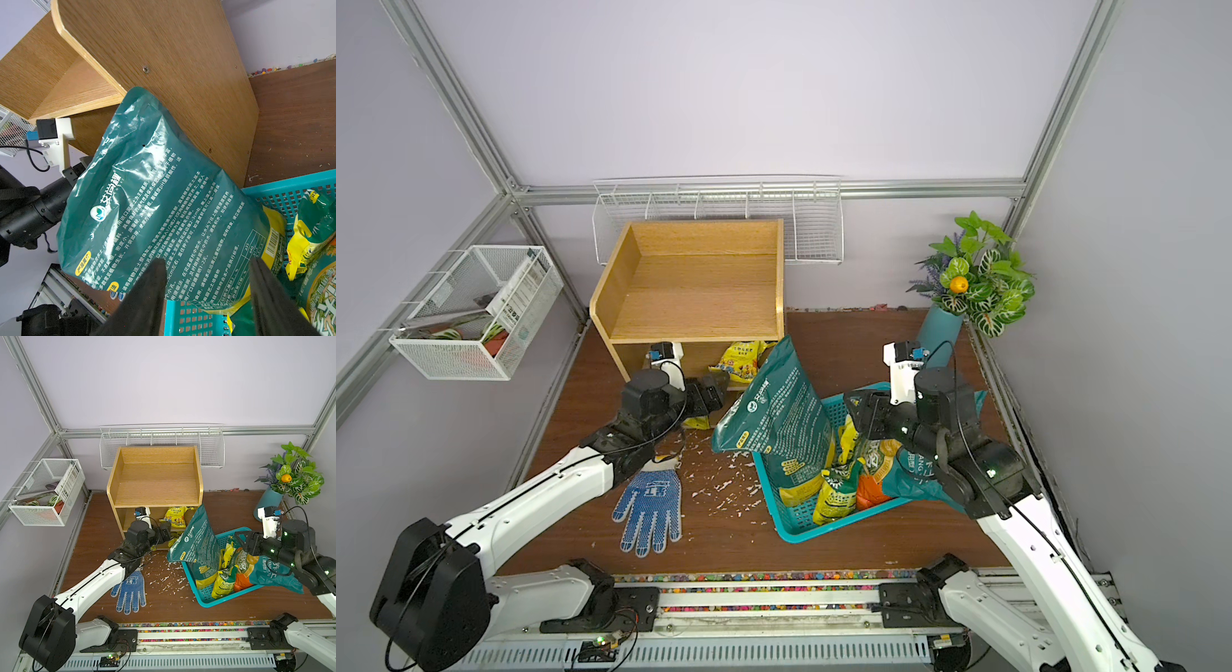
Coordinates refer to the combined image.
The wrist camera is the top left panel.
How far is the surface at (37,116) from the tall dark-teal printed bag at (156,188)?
Around 292mm
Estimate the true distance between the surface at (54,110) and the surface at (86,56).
Around 195mm
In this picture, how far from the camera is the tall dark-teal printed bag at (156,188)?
Around 204mm
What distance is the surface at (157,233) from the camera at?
Around 215mm
